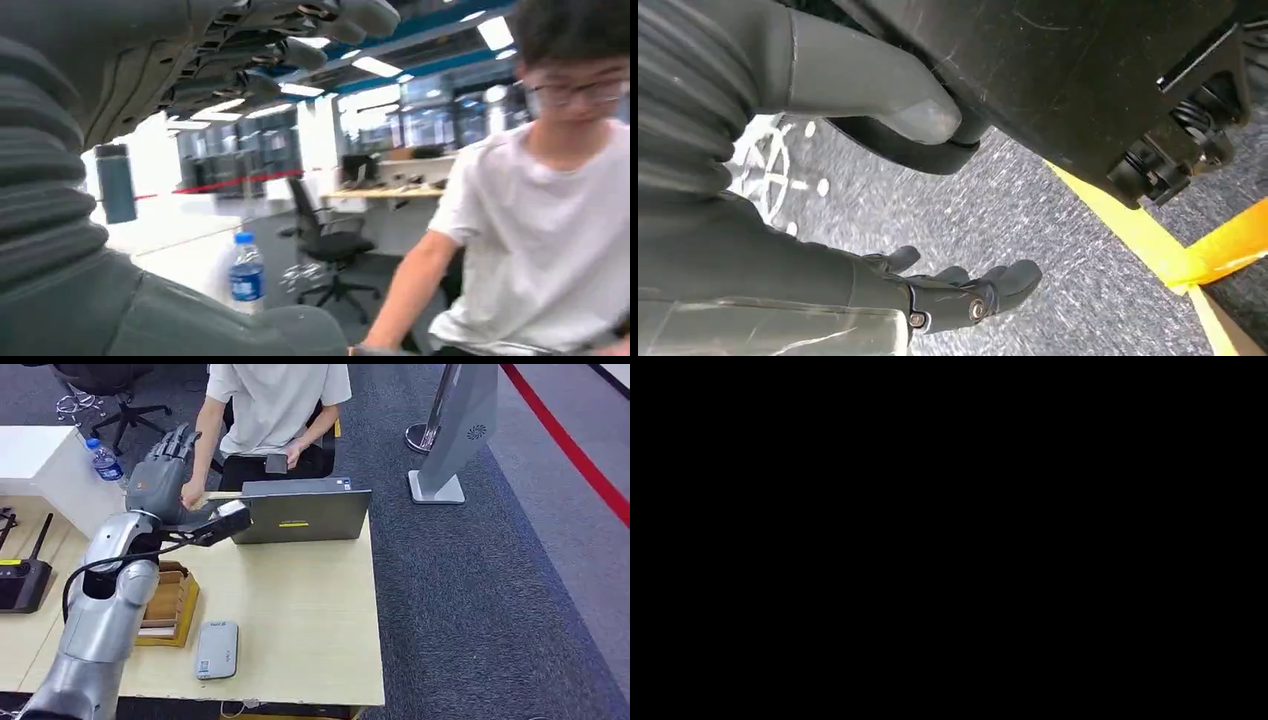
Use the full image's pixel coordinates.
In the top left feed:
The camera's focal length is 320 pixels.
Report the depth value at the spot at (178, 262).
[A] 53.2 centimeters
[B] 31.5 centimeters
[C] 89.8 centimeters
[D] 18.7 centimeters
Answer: [A] 53.2 centimeters
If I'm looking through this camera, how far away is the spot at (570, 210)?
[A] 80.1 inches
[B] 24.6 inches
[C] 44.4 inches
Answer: [B] 24.6 inches
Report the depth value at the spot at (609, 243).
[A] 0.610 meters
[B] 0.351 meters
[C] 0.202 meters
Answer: [A] 0.610 meters
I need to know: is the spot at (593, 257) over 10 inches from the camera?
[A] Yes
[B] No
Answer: [A] Yes
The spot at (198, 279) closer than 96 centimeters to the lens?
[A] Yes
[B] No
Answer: [A] Yes
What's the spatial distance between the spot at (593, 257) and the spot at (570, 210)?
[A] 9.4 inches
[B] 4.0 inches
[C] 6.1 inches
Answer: [B] 4.0 inches
